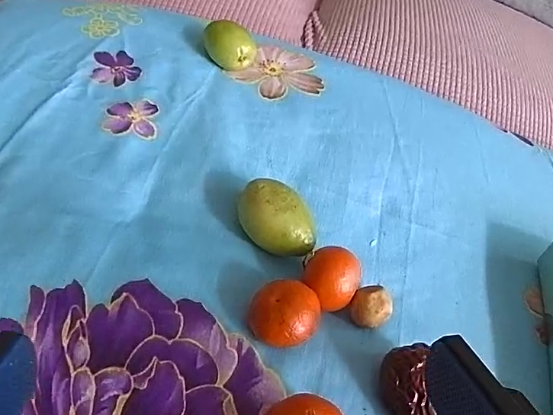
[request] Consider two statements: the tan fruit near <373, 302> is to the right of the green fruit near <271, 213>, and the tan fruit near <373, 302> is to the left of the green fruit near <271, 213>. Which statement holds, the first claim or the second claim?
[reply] the first claim
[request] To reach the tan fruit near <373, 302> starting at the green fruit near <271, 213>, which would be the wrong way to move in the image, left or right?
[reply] left
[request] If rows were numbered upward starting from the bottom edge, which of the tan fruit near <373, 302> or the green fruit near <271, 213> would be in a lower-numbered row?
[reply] the tan fruit
